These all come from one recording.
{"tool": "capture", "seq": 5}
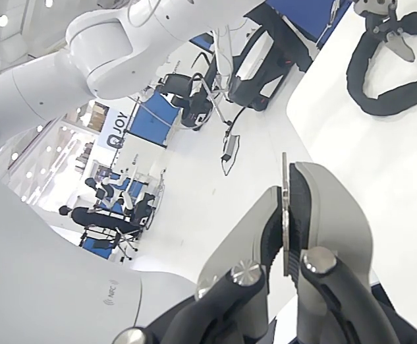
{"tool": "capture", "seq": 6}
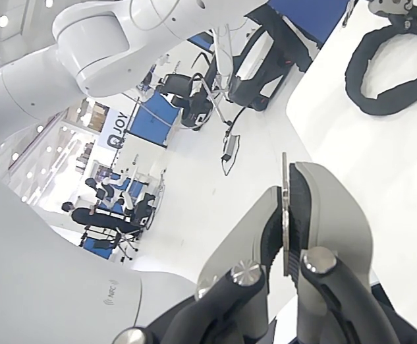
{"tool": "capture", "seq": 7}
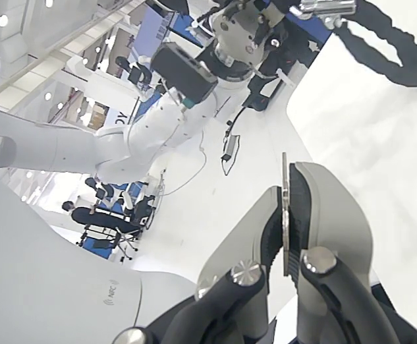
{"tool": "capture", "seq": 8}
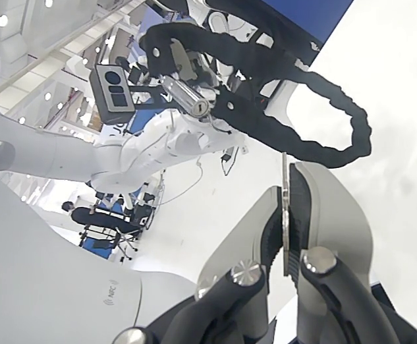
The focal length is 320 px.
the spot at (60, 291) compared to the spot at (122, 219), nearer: The spot at (60, 291)
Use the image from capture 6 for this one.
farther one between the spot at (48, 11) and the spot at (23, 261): The spot at (48, 11)
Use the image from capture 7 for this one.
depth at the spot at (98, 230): 168.5 inches
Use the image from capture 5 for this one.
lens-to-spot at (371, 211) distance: 15.6 inches
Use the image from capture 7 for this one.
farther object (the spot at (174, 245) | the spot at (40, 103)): The spot at (40, 103)
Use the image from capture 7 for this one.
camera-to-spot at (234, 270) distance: 3.3 inches
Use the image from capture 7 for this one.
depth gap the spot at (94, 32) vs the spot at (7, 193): 220.5 inches
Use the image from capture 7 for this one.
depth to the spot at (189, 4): 79.1 inches
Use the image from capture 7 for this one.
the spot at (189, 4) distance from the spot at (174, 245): 86.4 inches
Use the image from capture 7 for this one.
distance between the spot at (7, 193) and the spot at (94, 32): 250.0 inches
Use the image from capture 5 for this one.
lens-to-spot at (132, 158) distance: 190.5 inches
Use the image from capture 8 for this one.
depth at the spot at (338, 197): 3.9 inches
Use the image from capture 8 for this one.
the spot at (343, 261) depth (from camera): 3.6 inches
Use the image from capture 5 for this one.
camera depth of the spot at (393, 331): 2.4 inches
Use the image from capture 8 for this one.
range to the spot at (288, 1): 46.9 inches
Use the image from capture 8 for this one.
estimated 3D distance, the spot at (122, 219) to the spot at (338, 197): 167.5 inches
